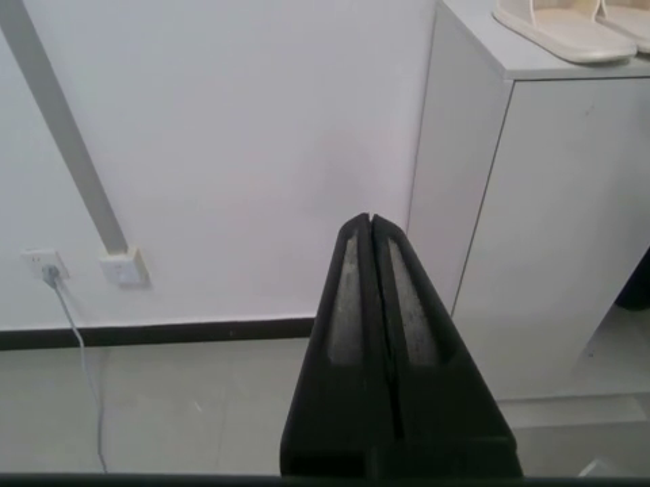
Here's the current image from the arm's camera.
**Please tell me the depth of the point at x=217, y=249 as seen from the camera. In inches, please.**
roughly 30.5 inches

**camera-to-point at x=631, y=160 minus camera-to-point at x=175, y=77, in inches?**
roughly -6.7 inches

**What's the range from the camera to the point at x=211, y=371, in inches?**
roughly 34.8 inches

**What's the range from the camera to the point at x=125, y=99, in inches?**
roughly 23.6 inches

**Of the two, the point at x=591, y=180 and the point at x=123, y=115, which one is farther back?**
the point at x=123, y=115

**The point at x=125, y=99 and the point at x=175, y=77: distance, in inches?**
roughly 3.0 inches

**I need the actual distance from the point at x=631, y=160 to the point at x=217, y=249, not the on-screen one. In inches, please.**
roughly 24.0 inches

